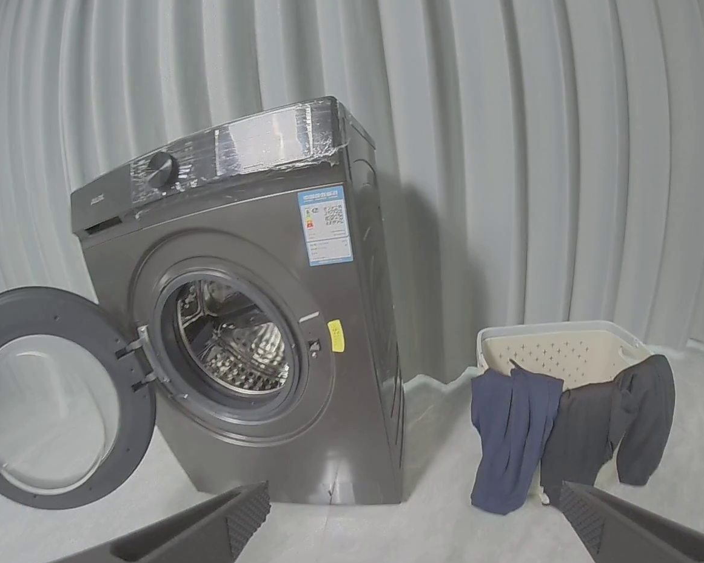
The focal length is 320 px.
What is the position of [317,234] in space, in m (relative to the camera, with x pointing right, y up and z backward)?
(-0.052, 0.070, -0.476)

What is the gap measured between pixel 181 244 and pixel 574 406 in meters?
0.759

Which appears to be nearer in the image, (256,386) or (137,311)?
(137,311)

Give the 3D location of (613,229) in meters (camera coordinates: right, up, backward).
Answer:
(0.850, 0.205, -0.834)

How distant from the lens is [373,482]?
1.997 feet

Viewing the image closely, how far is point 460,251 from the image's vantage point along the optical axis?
3.269ft

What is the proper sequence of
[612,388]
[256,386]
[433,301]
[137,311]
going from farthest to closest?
[433,301] → [256,386] → [137,311] → [612,388]

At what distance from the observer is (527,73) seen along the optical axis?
81.4 centimetres

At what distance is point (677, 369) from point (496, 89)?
1249 mm

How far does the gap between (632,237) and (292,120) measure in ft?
3.819

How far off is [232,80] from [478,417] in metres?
1.162

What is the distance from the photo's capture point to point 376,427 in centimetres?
55.9

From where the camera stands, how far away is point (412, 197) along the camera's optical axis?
0.975 metres

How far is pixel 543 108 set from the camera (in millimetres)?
815

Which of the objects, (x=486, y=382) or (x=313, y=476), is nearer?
(x=486, y=382)

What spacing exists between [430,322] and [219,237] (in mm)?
753

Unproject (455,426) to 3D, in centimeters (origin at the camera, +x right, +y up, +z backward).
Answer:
(31.3, -44.9, -87.8)

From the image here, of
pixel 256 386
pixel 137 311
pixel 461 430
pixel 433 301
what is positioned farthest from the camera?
pixel 433 301

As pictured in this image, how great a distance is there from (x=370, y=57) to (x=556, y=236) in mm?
802

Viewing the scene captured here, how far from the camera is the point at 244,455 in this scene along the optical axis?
0.650 m

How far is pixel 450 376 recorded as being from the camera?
1.067 m

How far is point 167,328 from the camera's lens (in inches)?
23.98
